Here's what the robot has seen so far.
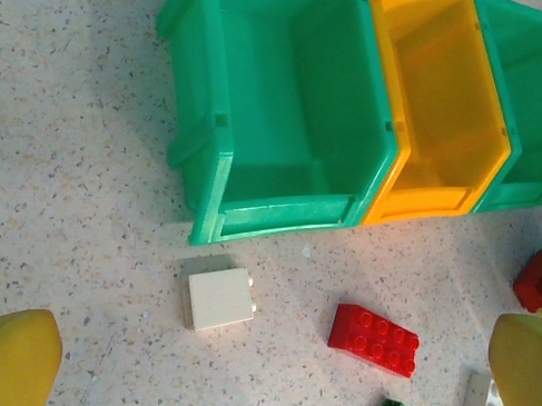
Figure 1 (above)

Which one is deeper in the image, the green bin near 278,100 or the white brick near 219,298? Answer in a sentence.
Between the green bin near 278,100 and the white brick near 219,298, the one that lies farther from the camera is the green bin.
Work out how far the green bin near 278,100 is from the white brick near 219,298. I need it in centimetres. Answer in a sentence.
In the real scene, the green bin near 278,100 and the white brick near 219,298 are separated by 15.1 centimeters, point to point.
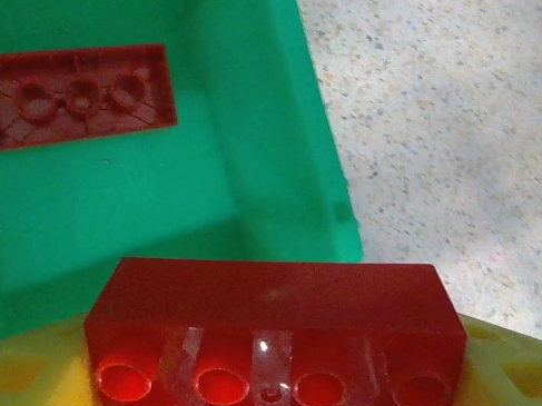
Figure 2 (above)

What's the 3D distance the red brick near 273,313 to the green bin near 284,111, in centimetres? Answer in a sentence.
The actual distance between the red brick near 273,313 and the green bin near 284,111 is close to 7.5 centimeters.
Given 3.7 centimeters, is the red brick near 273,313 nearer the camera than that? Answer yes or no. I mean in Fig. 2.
no
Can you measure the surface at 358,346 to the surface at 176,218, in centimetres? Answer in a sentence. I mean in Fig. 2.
The Euclidean distance from the surface at 358,346 to the surface at 176,218 measures 13.1 centimeters.
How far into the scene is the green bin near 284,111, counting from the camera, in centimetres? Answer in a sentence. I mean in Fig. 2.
The camera sees the green bin near 284,111 at a depth of 13.3 centimeters.
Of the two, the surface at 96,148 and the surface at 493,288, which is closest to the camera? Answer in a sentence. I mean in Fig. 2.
Comparing how far the surface at 96,148 and the surface at 493,288 are from the camera, the nearer is the surface at 96,148.
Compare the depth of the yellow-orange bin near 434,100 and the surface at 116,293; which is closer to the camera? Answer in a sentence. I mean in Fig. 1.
Between the yellow-orange bin near 434,100 and the surface at 116,293, the lens is nearest to the surface at 116,293.
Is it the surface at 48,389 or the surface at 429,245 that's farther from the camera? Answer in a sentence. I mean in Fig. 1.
Between the surface at 48,389 and the surface at 429,245, the greater distance from the camera belongs to the surface at 429,245.
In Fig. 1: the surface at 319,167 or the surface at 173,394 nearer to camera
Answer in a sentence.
Of the surface at 319,167 and the surface at 173,394, the lower depth value goes to the surface at 173,394.
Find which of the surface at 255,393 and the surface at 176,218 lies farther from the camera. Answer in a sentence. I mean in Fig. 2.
Of the pair the surface at 255,393 and the surface at 176,218, the one farther out is the surface at 176,218.
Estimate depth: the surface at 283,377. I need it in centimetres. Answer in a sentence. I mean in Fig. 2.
From the lens, the surface at 283,377 is about 7.5 centimeters away.
